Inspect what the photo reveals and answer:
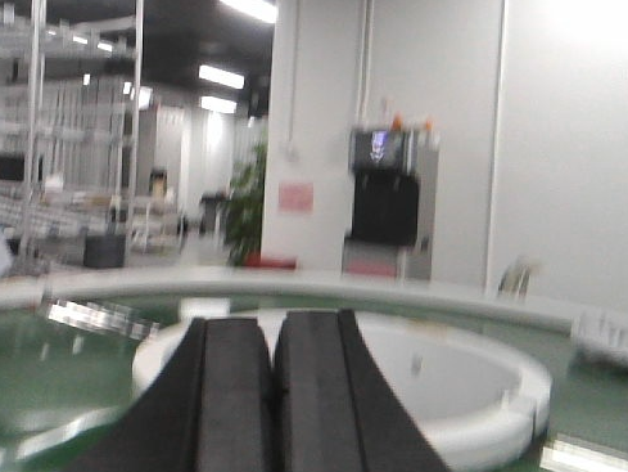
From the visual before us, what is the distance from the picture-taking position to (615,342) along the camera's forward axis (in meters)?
1.179

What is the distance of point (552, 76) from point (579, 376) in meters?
2.528

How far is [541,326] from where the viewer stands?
1.495 meters

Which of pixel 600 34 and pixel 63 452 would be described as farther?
pixel 600 34

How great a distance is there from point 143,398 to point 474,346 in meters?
1.067

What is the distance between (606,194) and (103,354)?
2.861m

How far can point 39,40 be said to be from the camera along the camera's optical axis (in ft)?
6.954

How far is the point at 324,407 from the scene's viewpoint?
0.096 m

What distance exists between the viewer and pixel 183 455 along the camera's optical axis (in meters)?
0.085

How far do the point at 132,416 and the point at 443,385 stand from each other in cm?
109.7

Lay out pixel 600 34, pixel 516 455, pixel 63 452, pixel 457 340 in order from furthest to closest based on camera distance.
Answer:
pixel 600 34
pixel 457 340
pixel 516 455
pixel 63 452

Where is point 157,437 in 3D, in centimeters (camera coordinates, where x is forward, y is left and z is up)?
(8.8, 2.1, -2.8)

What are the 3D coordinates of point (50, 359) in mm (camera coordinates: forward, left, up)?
(955, 400, -188)

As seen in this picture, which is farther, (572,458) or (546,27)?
(546,27)

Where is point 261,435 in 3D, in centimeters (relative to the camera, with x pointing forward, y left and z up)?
(9.0, 0.7, -2.8)

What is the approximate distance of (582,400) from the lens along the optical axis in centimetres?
98.8

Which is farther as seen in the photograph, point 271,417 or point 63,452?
point 63,452

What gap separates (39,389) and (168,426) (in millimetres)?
826

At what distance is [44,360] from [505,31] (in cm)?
310.6

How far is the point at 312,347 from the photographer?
0.109 meters

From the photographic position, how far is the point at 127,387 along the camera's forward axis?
0.862 m

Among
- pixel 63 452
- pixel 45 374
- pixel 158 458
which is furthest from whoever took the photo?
pixel 45 374

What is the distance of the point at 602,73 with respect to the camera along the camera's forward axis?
10.399 ft
